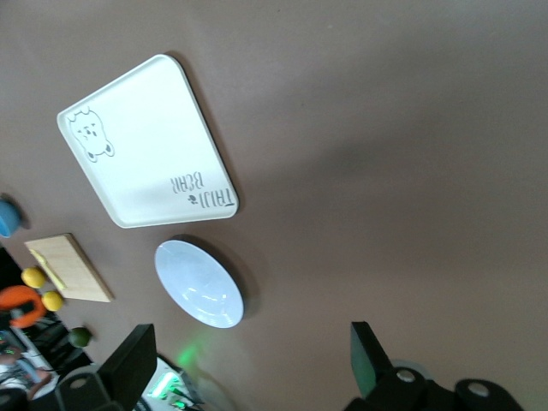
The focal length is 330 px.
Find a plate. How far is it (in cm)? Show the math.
Location: (194, 280)
Endpoints: (160, 245), (237, 323)
Apparent size = √((237 − 160)² + (323 − 245)²) = 110 px
Real size ≈ 21.8 cm
Depth = focal length × real size ÷ apparent size = 330 × 21.8 ÷ 110 = 65.4 cm
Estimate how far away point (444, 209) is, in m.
0.380
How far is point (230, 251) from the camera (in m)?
0.613
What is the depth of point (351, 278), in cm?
50.1
